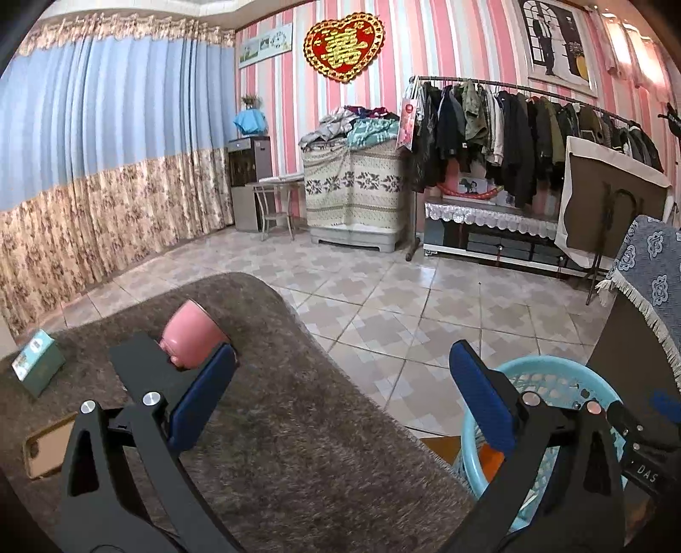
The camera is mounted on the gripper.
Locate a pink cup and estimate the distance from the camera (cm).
(192,336), 25.8cm
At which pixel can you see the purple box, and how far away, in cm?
No purple box visible
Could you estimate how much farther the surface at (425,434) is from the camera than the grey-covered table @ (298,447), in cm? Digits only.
45.6
